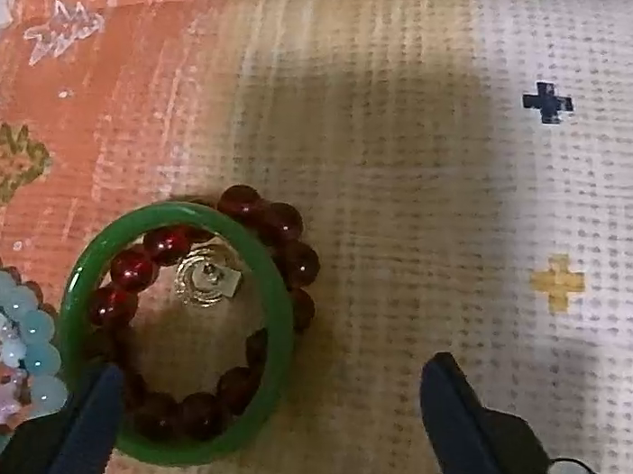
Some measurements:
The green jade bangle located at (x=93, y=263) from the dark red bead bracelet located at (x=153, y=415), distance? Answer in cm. roughly 4.8 centimeters
